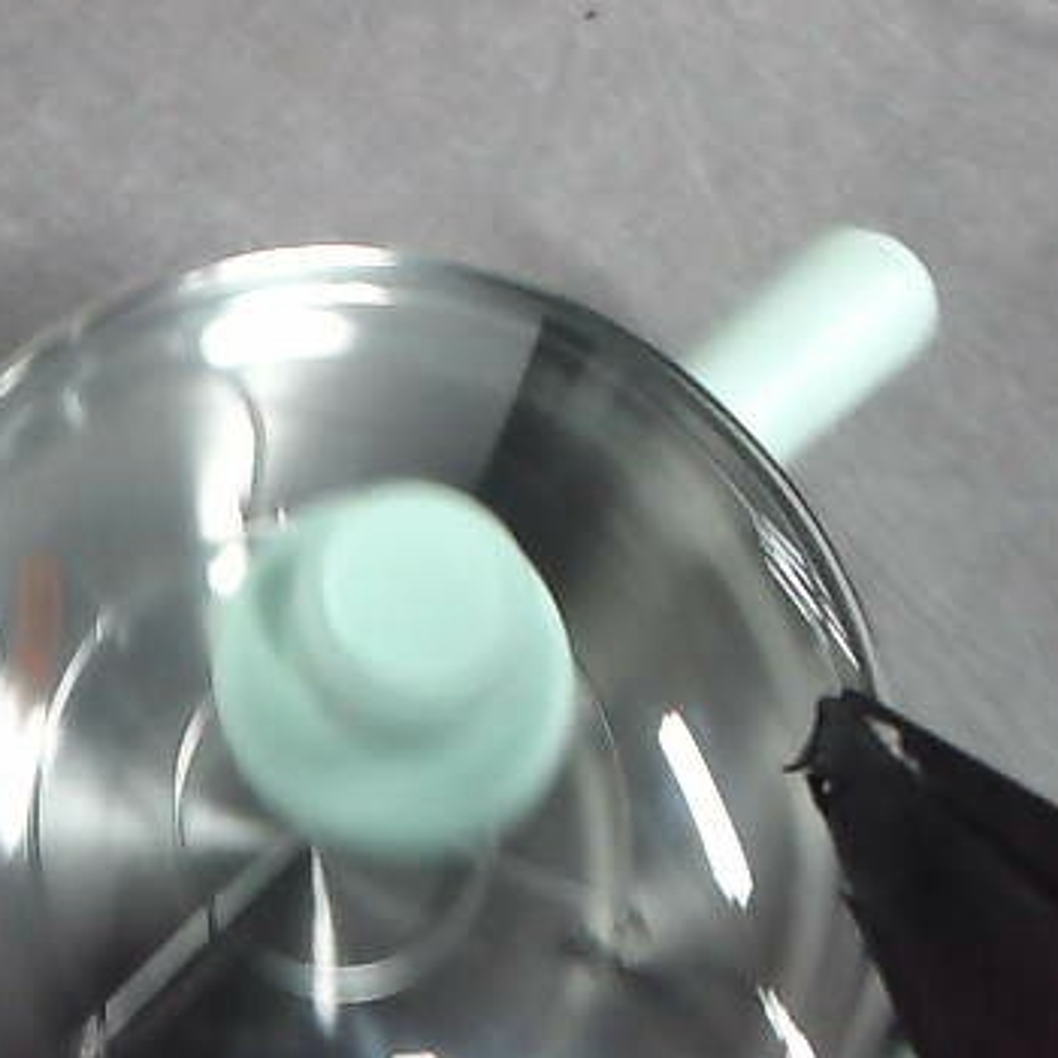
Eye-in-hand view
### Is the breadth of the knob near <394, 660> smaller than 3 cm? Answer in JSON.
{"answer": false}

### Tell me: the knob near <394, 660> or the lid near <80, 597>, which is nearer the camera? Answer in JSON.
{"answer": "knob"}

